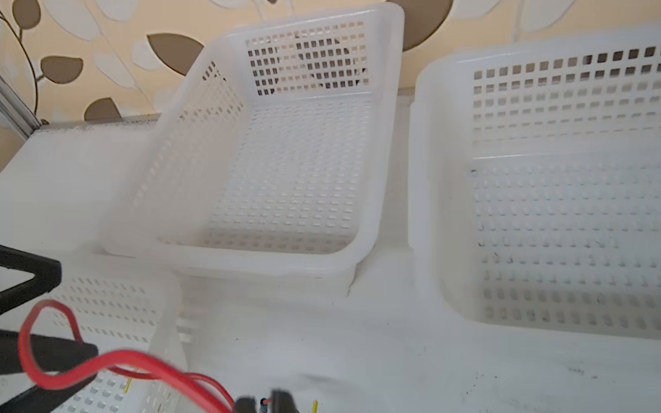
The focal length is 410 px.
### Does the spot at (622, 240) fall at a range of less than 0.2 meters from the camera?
No.

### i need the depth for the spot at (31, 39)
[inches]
Around 23.9 inches.

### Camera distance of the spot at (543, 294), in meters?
Around 0.362 meters.

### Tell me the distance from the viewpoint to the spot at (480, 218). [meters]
Around 0.415 meters.

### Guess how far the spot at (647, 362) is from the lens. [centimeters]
Around 23.5 centimeters.

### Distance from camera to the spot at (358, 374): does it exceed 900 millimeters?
No.

